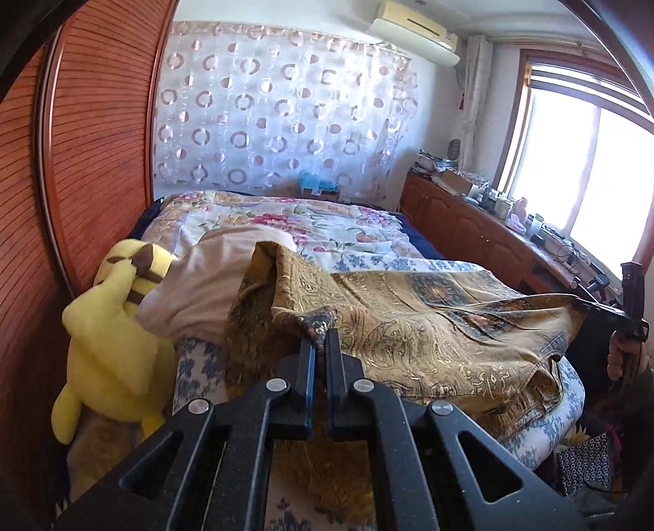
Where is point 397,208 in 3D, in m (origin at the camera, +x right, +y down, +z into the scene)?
(0.744, -0.648, 2.314)

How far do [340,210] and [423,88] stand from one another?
60.63 inches

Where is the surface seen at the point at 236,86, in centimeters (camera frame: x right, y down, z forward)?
(-62.3, -138.6, 139.8)

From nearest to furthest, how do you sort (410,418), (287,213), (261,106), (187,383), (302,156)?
(410,418) → (187,383) → (287,213) → (261,106) → (302,156)

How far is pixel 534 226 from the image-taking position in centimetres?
123.8

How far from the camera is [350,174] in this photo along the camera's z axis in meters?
2.009

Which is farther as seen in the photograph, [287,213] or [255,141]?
[255,141]

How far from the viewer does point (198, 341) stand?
24.4cm

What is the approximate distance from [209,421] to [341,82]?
7.022 feet

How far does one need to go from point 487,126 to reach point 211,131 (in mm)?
2258

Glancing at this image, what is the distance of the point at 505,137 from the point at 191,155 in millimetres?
2505

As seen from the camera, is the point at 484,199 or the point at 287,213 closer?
the point at 287,213

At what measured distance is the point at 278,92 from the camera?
1505 millimetres

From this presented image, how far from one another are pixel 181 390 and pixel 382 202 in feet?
7.513

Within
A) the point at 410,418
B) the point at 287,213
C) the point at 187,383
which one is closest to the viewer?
the point at 410,418

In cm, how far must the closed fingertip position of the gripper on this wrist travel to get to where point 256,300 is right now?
14.2

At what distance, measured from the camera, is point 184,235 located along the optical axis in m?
0.830

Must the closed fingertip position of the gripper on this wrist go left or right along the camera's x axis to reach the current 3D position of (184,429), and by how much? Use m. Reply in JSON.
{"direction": "left", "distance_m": 0.039}

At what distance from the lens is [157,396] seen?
0.935ft

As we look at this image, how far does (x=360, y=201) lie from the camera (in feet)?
7.092

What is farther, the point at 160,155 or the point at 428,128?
the point at 428,128

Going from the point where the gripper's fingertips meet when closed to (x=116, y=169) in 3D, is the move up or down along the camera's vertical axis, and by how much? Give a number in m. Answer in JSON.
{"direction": "up", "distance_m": 0.403}

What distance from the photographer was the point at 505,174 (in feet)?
4.994

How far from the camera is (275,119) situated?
163.1 cm

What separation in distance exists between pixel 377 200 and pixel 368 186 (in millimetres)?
163

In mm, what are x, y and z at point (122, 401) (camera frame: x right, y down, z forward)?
(-279, 177, 240)

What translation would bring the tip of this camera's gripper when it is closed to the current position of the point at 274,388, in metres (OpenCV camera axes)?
(-0.015, 0.002, -0.056)
